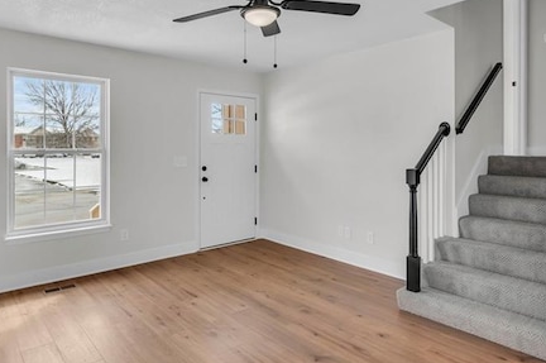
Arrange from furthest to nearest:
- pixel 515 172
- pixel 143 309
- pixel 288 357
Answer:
pixel 515 172, pixel 143 309, pixel 288 357

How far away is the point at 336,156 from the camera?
4.50 m

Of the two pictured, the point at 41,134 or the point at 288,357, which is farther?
the point at 41,134

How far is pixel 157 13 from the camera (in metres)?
2.95

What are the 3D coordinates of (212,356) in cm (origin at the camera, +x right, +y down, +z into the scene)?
(-40, 114, 249)

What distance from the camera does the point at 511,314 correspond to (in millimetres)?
2700

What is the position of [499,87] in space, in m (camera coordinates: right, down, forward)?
(2.45, -1.02, 3.97)

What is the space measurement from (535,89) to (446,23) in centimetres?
150

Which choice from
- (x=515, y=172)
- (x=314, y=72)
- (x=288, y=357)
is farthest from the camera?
(x=314, y=72)

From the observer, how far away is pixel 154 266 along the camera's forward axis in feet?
14.2

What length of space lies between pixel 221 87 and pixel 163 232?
2055 millimetres

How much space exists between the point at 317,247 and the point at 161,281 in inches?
78.0

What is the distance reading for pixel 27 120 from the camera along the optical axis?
3.61 m

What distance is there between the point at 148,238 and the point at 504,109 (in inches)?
170

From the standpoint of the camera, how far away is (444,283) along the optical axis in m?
3.13

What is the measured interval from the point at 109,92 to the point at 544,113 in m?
4.71

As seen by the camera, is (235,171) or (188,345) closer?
(188,345)

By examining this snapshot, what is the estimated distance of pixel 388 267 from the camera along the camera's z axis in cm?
402

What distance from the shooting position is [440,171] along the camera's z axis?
346cm

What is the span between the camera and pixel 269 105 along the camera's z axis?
5.39m

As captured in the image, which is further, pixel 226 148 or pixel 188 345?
pixel 226 148

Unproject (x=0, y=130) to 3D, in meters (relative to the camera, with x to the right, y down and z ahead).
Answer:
(-2.56, -0.48, 3.41)

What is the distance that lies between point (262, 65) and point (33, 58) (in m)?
2.61
